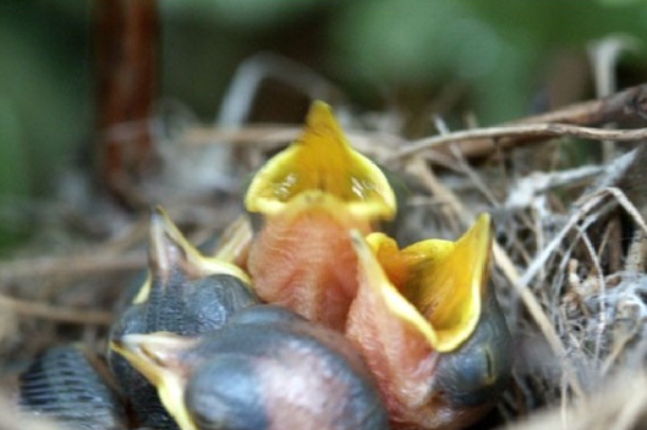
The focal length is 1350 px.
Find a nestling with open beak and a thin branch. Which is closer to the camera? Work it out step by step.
Nestling with open beak: pixel (266, 391), depth ≈ 15.7 cm
Thin branch: pixel (547, 132), depth ≈ 18.9 cm
Depths: 15.7 < 18.9
Answer: nestling with open beak
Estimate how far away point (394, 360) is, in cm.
16.6
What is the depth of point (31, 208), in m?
0.254
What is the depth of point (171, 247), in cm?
17.7
